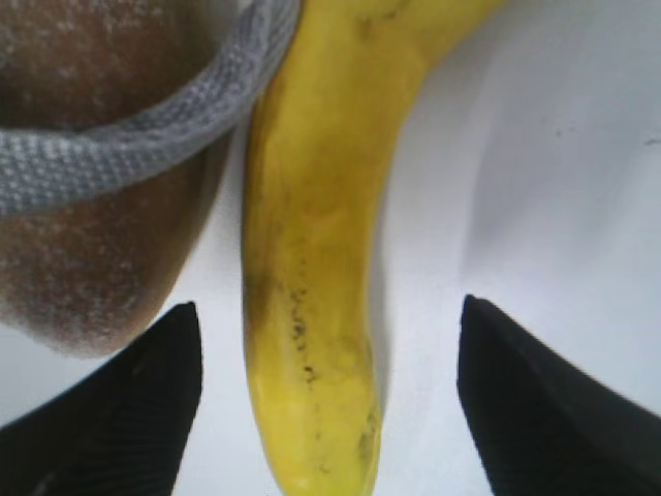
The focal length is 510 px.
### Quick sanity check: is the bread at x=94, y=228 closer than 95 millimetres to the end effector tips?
yes

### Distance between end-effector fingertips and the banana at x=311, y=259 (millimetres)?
approx. 19 millimetres

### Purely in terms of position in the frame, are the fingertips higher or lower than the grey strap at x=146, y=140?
lower

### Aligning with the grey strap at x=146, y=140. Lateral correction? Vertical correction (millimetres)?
28 millimetres left, 54 millimetres up

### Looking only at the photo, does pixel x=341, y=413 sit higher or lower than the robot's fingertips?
lower

